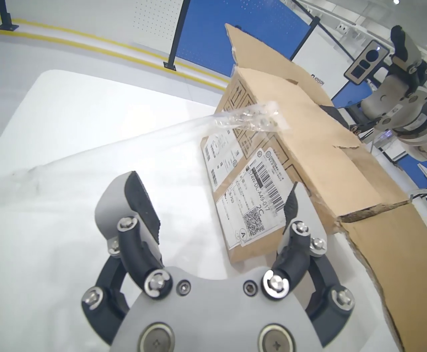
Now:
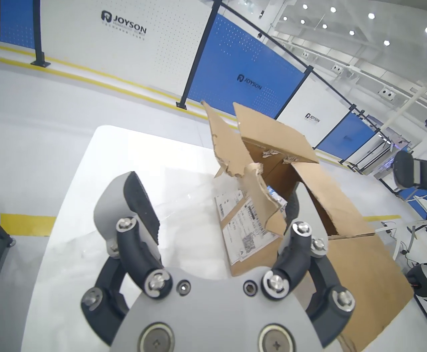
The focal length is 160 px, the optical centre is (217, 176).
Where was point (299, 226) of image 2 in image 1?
on the gripper
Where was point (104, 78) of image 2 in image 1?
[78, 37]
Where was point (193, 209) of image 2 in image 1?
[176, 178]
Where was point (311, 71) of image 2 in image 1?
[317, 23]
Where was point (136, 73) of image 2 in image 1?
[115, 27]
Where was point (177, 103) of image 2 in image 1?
[165, 63]
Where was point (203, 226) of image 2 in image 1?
[191, 199]
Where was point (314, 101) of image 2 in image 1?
[319, 60]
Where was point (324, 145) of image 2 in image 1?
hidden
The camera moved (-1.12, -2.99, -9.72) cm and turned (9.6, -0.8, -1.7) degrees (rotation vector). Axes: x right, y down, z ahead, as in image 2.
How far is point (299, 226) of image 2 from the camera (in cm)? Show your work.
In image 1: it moves with the camera, so can't triangulate
Depth by eye ≈ 8.2 cm
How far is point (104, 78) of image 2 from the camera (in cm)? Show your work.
In image 1: (78, 37)
Lens distortion: too large to triangulate
Depth by eye ≈ 169.4 cm
